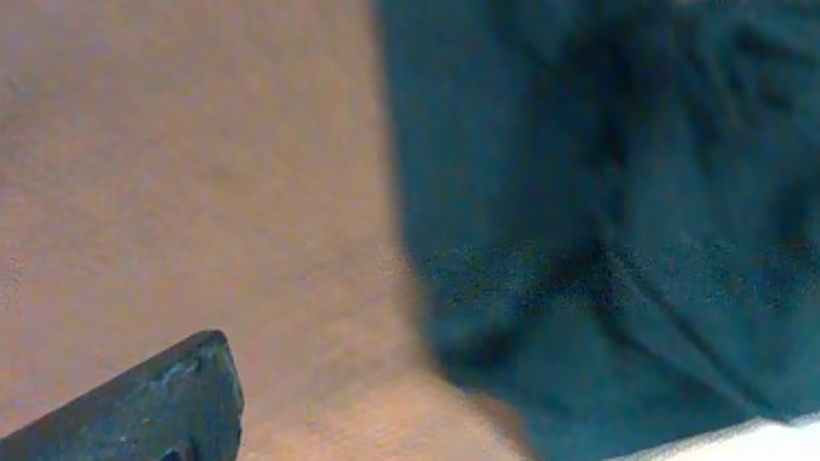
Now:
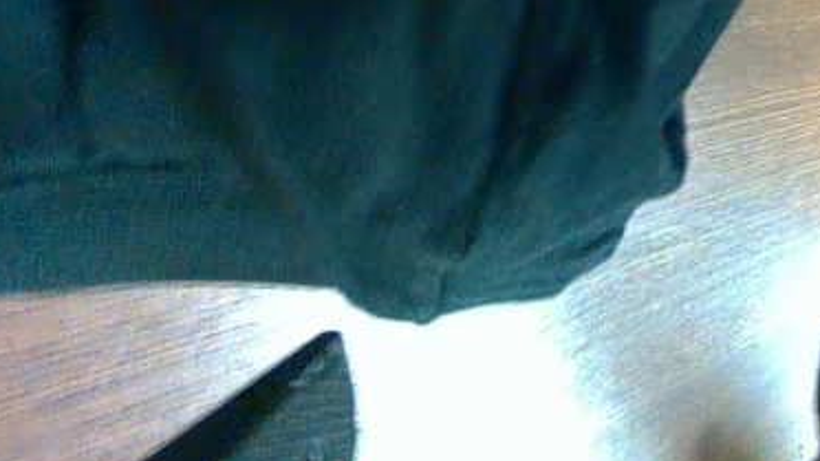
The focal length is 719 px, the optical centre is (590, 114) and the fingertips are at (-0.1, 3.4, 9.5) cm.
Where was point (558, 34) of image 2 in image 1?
[770, 258]
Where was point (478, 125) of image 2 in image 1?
[766, 306]
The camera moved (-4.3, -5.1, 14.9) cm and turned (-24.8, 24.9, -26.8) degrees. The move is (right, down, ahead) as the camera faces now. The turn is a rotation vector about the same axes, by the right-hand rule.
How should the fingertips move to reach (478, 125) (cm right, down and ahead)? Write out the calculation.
Match in image 1: (766, 306)
Lens distortion: small
With the camera's turn undone = (766, 306) rotated by (24.8, -24.9, 26.8) degrees = (424, -21)
Parallax in y = -21 - 125 = -146 px
Pixels from centre = -21 - 114 = -135 px
Depth = (focal length * move down - pixels from centre * move ahead) / parallax = (719 * (-5.1) - (-135) * 14.9) / (-146) = (-3666.9 - (-2011.5)) / (-146) = -1655.4 / (-146) = 11.3 cm
Right of the camera = (x - centre x) * depth / focal length = (478 - 590) * 11.3 / 719 = -1.8 cm
Down from the camera = (y - centre y) * depth / focal length = (125 - 114) * 11.3 / 719 = 0.2 cm
From the fingertips = (right, down, depth) - fingertips = (-1.8, 0.2, 11.3) - (-0.1, 3.4, 9.5) = (-1.7, -3.2, 1.8) cm
Is that point where the fingertips would close? no
